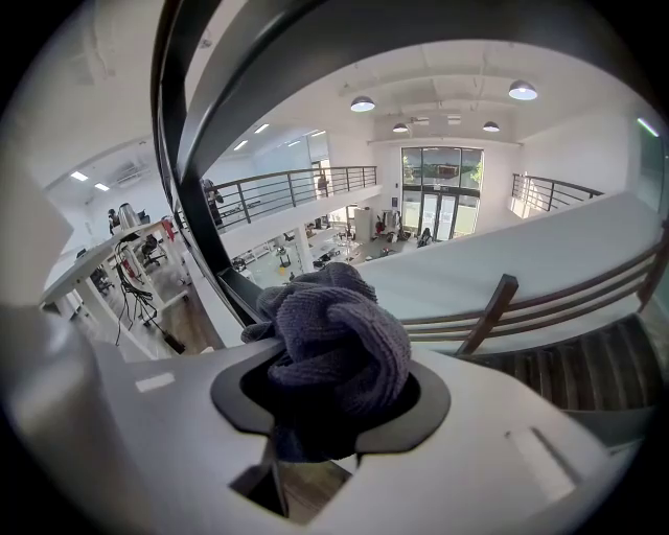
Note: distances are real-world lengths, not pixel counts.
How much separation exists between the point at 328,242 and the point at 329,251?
0.932 feet

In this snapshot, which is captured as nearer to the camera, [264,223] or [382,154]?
[264,223]

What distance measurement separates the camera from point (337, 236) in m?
4.49

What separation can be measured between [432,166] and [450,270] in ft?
16.68

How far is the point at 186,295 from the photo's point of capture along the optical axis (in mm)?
942

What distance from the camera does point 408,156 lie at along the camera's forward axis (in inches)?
175.67

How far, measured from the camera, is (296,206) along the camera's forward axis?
288.4cm

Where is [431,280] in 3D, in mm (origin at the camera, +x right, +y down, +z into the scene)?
(825, 139, 1208)

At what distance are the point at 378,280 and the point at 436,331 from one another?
2.674ft

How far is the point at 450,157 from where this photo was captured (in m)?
3.72

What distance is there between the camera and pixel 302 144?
12.812 ft

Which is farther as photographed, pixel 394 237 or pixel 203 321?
pixel 394 237

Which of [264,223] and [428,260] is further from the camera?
[264,223]

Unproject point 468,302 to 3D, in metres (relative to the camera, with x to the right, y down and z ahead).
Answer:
(1.136, 0.323, 1.071)

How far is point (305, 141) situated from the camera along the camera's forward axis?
3794 millimetres

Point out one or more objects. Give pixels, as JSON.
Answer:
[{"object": "bunched dark cloth", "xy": [337, 340]}]

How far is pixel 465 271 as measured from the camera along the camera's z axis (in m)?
0.99

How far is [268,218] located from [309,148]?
118.42 inches
